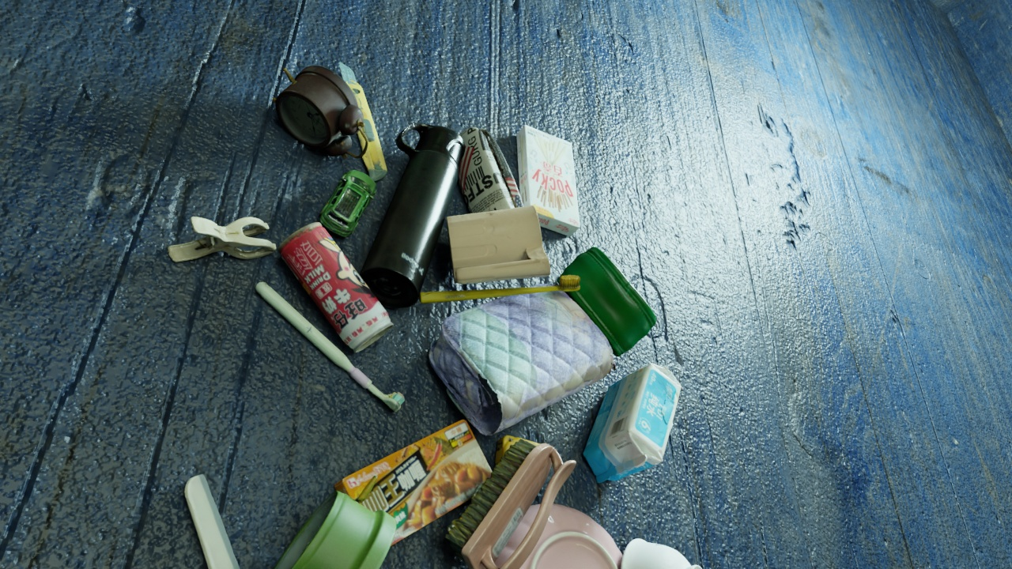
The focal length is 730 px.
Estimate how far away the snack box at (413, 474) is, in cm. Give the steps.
Edges: (336, 490), (468, 423)
Real span parallel to the image plane ≈ 14.6 cm
Span in the image = √((468 - 336)² + (490 - 423)²) = 148 px
Distance from the camera = focal length × real span / span in the image = 730 × 14.6 / 148 = 72.0 cm
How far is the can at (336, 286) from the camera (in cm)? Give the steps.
Edges: (294, 231), (375, 341)
Real span parallel to the image plane ≈ 14.1 cm
Span in the image = √((375 - 294)² + (341 - 231)²) = 137 px
Distance from the camera = focal length × real span / span in the image = 730 × 14.1 / 137 = 75.1 cm
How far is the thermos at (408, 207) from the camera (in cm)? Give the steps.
Edges: (436, 126), (387, 307)
Real span parallel to the image plane ≈ 21.9 cm
Span in the image = √((436 - 387)² + (307 - 126)²) = 188 px
Distance from the camera = focal length × real span / span in the image = 730 × 21.9 / 188 = 85.0 cm
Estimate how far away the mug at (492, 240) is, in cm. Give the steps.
Edges: (450, 251), (542, 240)
Real span parallel to the image plane ≈ 10.6 cm
Span in the image = √((542 - 450)² + (251 - 240)²) = 93 px
Distance from the camera = focal length × real span / span in the image = 730 × 10.6 / 93 = 83.2 cm
